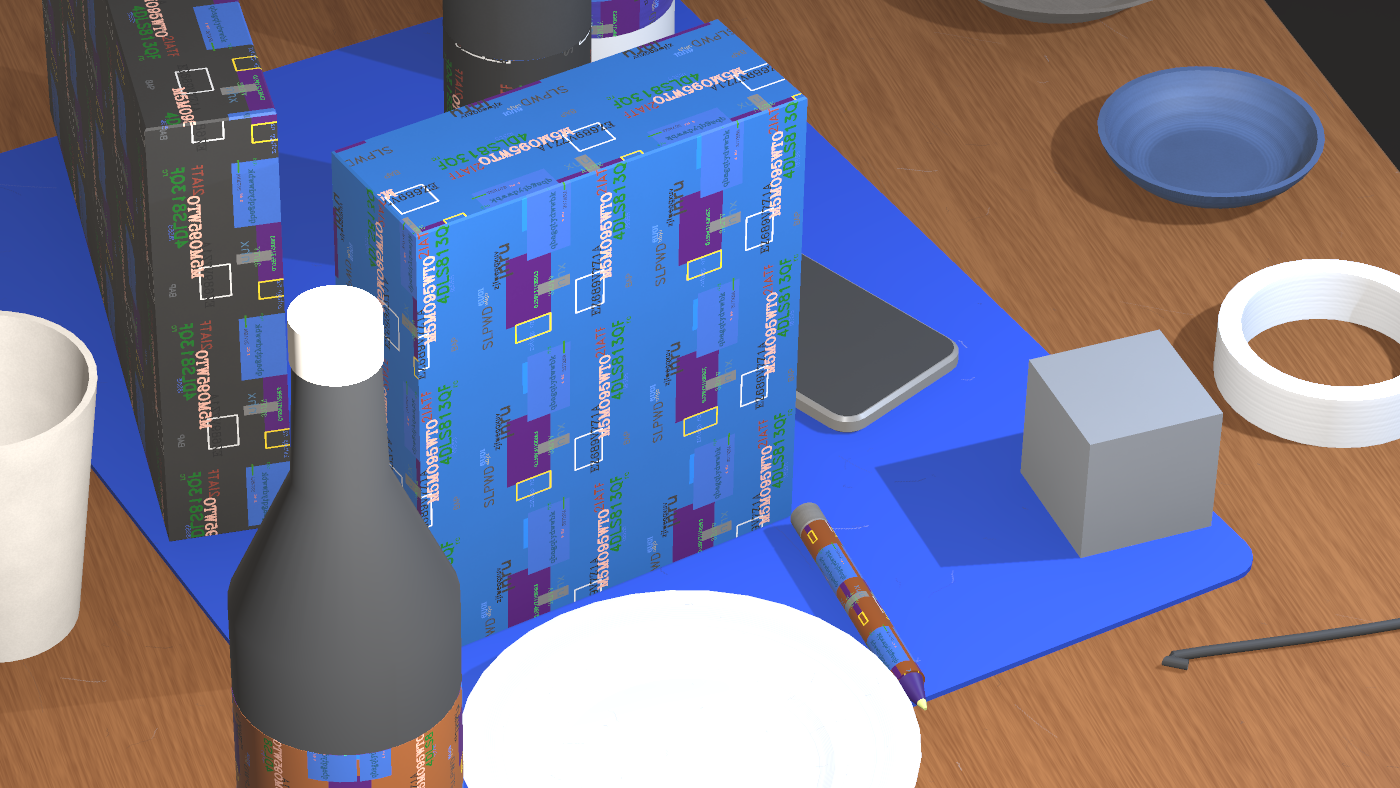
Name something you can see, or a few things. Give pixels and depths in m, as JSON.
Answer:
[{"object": "block", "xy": [1120, 443], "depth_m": 1.914}, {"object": "bottle", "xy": [344, 588], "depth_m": 1.599}]

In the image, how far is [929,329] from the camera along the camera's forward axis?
2043mm

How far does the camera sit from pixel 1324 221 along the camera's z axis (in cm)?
212.5

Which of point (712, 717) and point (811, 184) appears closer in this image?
point (712, 717)

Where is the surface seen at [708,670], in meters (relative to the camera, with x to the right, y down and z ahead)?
(0.003, 0.103, 1.879)

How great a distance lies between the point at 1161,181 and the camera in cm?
213.9

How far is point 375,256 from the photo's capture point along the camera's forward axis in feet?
5.910

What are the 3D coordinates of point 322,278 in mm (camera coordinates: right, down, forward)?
(-156, -48, 2076)

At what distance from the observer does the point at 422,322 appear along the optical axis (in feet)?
5.872

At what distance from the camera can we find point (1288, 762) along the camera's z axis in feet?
6.093

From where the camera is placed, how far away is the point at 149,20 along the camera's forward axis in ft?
6.152

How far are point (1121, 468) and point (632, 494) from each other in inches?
7.42

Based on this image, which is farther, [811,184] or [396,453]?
[811,184]

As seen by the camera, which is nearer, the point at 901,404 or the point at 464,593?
the point at 464,593

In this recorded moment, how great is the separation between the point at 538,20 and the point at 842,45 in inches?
10.42

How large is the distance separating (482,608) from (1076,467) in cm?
23.5

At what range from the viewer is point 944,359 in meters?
2.027

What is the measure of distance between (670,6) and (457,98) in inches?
6.80
